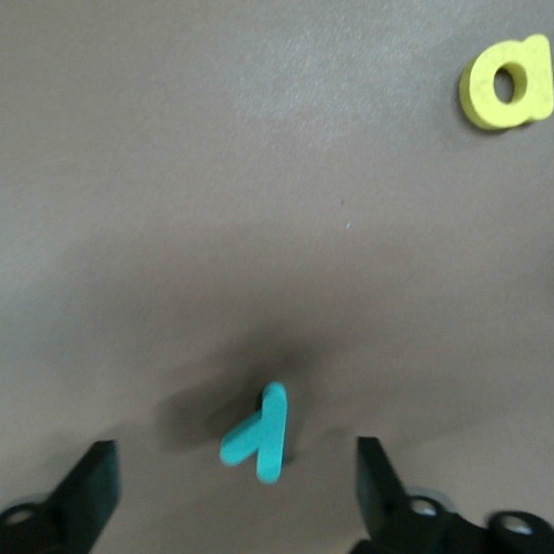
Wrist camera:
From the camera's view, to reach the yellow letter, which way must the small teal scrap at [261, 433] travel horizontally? Right
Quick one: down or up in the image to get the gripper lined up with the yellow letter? Up
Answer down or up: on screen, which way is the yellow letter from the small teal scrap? Up
